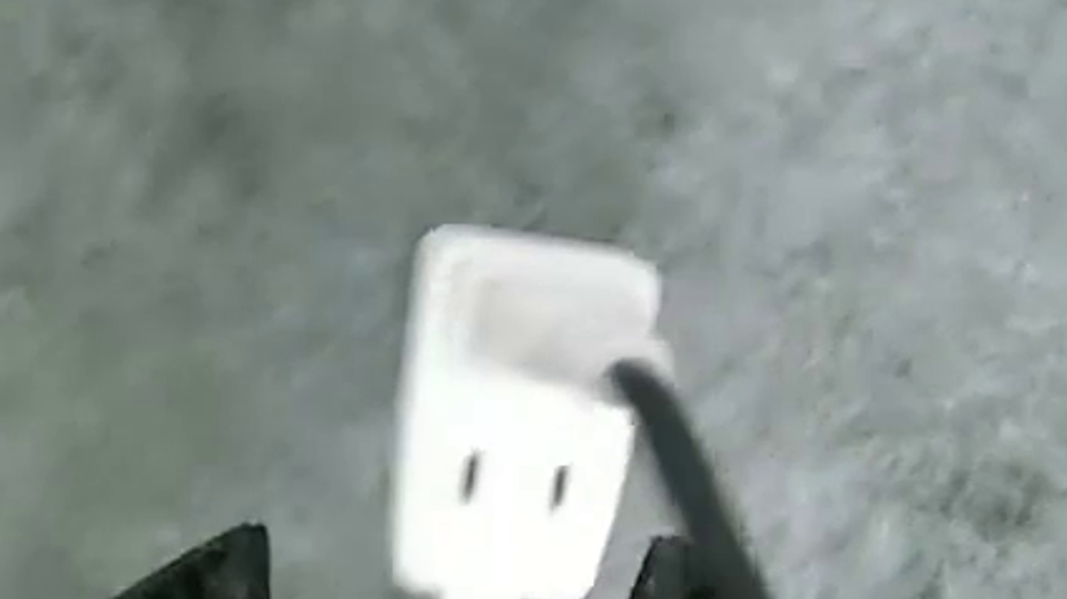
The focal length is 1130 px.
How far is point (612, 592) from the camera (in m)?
0.177
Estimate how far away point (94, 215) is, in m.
0.162
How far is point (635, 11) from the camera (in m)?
0.159
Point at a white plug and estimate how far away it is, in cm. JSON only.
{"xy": [512, 434], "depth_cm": 14.8}
